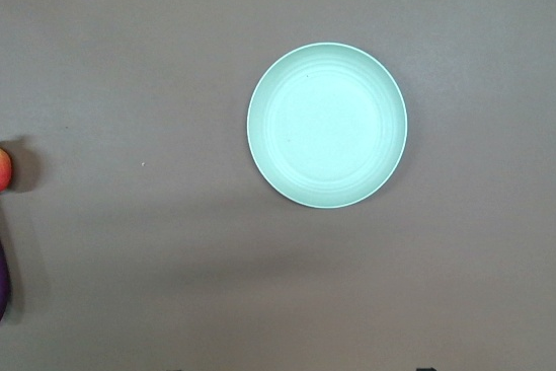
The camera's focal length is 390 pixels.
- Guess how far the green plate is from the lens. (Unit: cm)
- 56.4 cm.
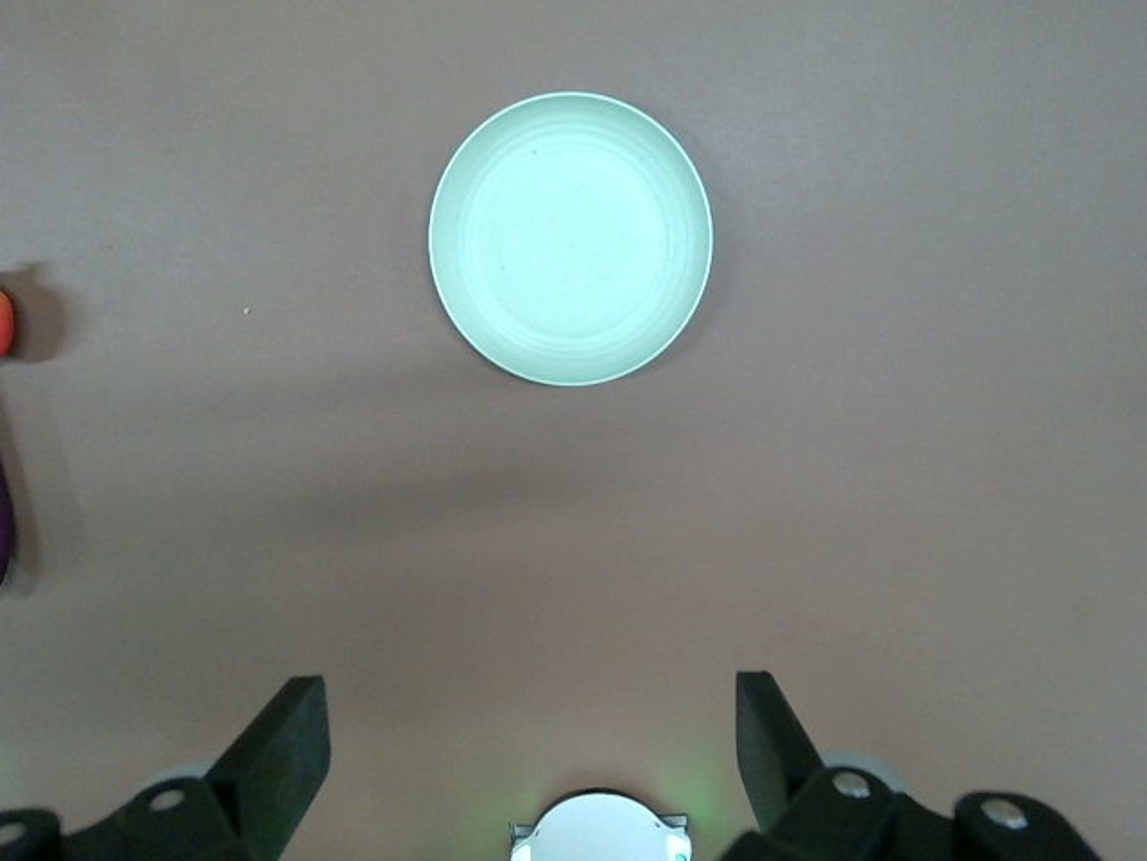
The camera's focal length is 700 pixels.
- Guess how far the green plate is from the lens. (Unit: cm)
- 56.4 cm.
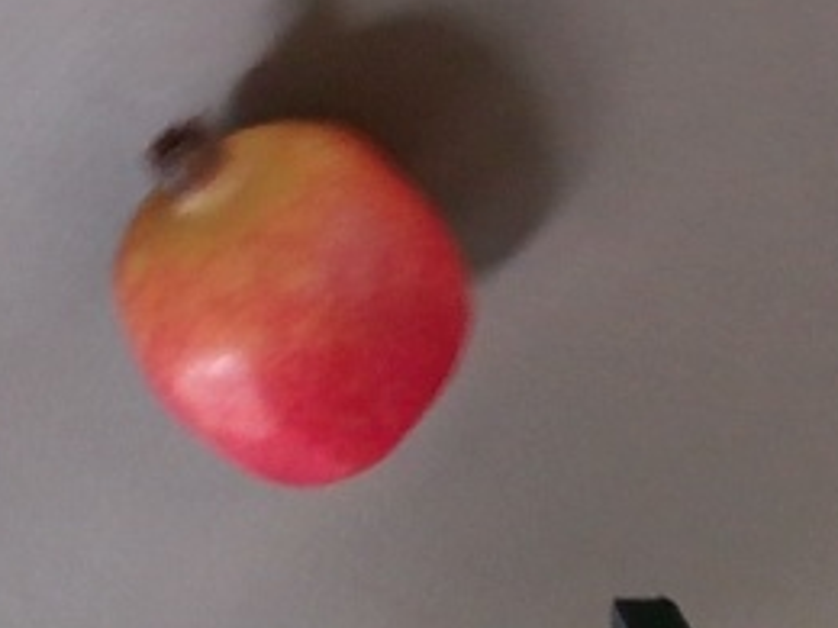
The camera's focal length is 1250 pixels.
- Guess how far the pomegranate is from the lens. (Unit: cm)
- 23.6 cm.
